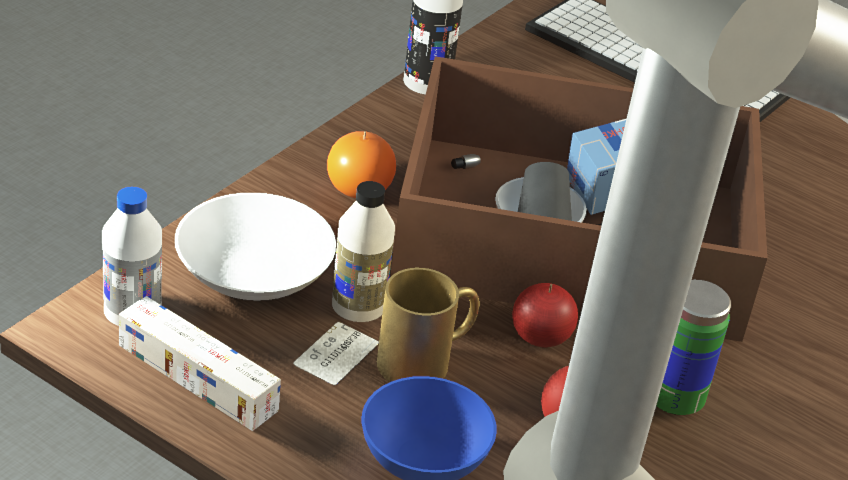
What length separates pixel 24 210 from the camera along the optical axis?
3036mm

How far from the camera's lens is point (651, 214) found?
1.176 m

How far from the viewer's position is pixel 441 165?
2021mm

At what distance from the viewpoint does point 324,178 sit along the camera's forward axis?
197.9 centimetres

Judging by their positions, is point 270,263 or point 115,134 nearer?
point 270,263

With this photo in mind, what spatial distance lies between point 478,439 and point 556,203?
32.9 cm

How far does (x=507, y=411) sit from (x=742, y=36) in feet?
2.336

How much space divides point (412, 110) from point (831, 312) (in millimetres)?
596

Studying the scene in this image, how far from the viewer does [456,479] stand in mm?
1568

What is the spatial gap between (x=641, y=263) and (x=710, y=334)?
460mm

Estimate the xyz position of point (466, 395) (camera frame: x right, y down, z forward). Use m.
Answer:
(0.043, 0.156, 1.637)

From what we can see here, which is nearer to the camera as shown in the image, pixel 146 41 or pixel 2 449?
pixel 2 449

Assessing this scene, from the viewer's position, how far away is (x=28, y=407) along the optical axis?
2.636 metres

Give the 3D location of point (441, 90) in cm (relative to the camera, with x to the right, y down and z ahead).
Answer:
(2.2, -18.5, 201.6)

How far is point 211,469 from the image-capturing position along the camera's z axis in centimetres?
158.5

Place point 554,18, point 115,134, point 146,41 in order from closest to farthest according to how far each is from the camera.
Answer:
point 554,18, point 115,134, point 146,41

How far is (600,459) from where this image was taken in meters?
1.324
